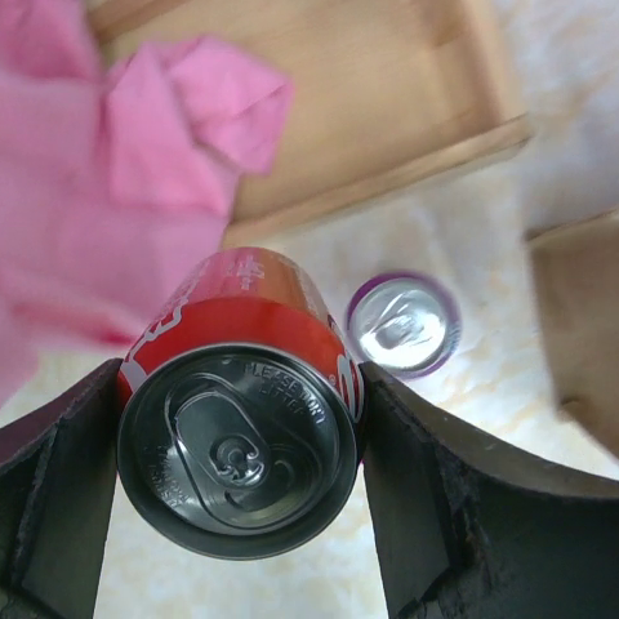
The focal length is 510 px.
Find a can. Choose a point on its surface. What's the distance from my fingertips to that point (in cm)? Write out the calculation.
Where the fingertips would meet: pixel (243, 375), depth: about 14.9 cm
Can: pixel (404, 325), depth: about 28.4 cm
Forward = object depth - fingertip depth = 28.4 - 14.9 = 13.5 cm
Right of the fingertips: about 9.2 cm
Down from the fingertips: about -1.0 cm
Distance = sqrt(forward^2 + right^2 + down^2) = sqrt(13.5^2 + 9.2^2 + (-1.0)^2) = 16.4 cm
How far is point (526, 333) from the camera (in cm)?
36.6
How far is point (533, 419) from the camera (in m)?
0.37
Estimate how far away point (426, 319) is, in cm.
28.1
